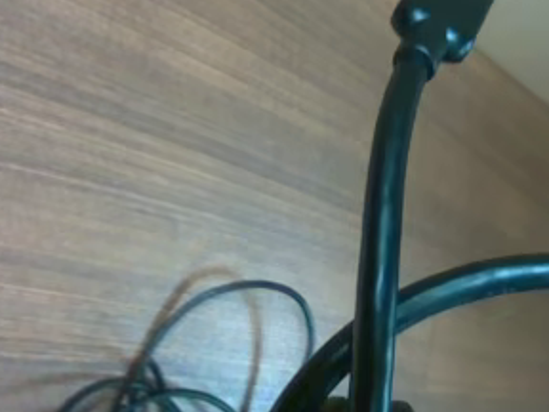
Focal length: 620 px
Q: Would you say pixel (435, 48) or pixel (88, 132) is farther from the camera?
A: pixel (88, 132)
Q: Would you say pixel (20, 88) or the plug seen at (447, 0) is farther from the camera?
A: pixel (20, 88)
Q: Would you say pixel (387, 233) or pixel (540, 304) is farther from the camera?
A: pixel (540, 304)
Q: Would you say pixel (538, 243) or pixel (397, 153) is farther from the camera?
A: pixel (538, 243)
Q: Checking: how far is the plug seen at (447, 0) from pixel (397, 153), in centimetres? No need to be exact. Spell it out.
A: three centimetres
